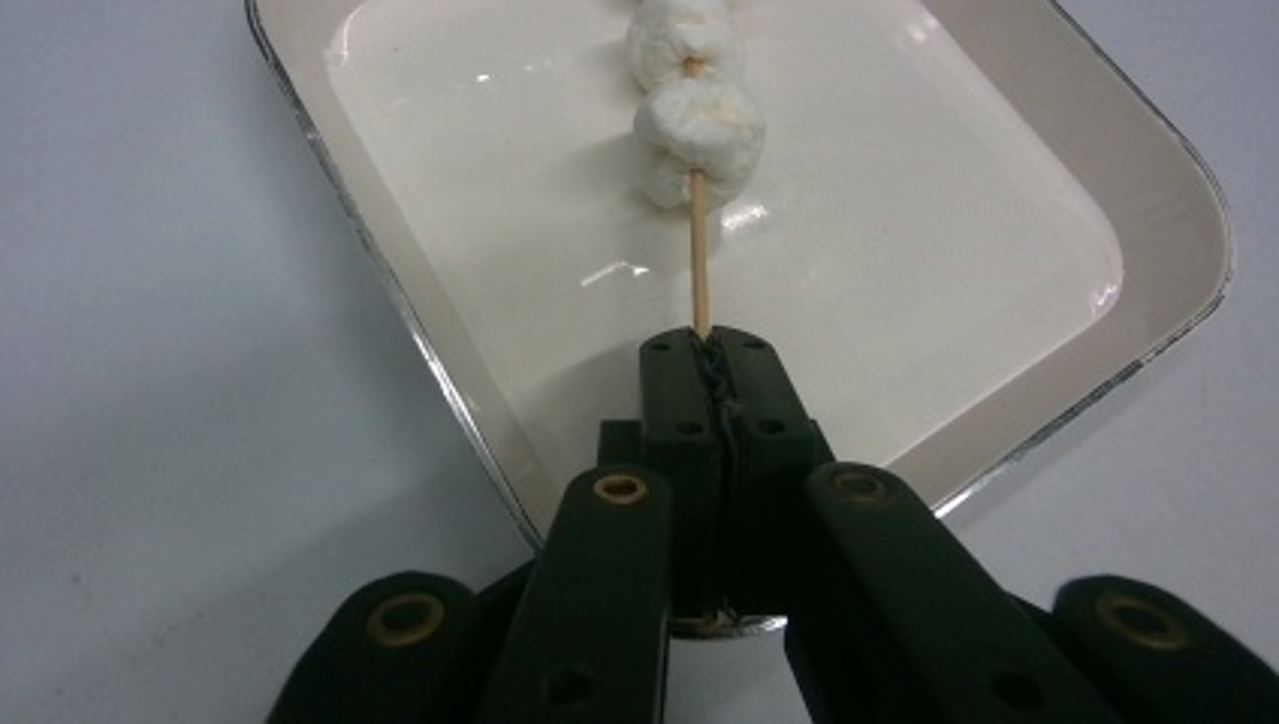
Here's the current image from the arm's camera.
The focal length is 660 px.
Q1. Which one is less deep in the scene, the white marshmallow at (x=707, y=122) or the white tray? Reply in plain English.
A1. The nearer to the camera, of the white marshmallow at (x=707, y=122) and the white tray, is the white marshmallow.

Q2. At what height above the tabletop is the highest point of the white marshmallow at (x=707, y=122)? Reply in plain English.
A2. The top of the white marshmallow at (x=707, y=122) is 0.027 m above the tabletop.

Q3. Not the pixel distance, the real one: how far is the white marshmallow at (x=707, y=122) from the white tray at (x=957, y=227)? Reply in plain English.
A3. The distance separating the white marshmallow at (x=707, y=122) and the white tray at (x=957, y=227) is roughly 0.064 m.

